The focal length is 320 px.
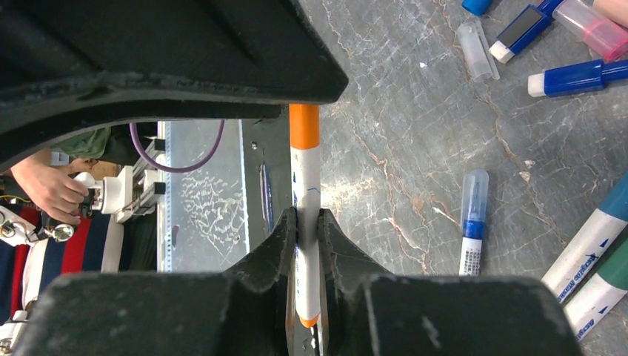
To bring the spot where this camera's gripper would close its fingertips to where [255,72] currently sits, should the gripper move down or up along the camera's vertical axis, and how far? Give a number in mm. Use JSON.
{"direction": "up", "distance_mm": 49}

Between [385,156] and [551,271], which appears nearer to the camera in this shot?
[551,271]

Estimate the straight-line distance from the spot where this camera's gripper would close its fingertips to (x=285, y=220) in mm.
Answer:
29

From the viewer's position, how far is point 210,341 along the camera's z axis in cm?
3.0

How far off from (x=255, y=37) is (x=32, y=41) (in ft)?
0.170

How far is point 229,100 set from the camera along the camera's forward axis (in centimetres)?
9.4

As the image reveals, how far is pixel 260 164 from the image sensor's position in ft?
1.366

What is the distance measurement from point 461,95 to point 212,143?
429 mm

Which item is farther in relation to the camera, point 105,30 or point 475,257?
point 475,257

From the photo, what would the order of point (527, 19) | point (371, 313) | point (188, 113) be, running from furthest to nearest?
point (527, 19), point (188, 113), point (371, 313)

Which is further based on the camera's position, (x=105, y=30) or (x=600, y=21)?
(x=600, y=21)

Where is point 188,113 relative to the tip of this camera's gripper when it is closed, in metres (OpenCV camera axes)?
(-0.050, -0.044, -0.016)

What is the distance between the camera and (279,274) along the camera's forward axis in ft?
0.248

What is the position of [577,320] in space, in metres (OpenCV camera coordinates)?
(0.131, 0.070, 0.157)

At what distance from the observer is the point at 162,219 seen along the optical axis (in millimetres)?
750

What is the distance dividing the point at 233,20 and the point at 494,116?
17.7 centimetres

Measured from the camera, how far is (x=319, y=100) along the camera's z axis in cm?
11.1

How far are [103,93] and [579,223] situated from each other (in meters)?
0.214

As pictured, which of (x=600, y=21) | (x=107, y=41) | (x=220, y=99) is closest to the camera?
(x=107, y=41)

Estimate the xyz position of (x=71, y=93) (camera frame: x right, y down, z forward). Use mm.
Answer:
(-50, -18, 65)

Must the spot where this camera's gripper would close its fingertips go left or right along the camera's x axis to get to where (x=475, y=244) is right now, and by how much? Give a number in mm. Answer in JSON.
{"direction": "right", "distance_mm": 102}

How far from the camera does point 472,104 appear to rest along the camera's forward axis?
0.213 m

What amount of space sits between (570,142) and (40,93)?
0.221m

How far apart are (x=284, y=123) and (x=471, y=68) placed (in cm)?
22.4

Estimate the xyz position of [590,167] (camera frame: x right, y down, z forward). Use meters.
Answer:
(0.144, -0.006, 0.164)

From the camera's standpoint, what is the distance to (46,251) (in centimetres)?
85.3

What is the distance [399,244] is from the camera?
0.250 metres
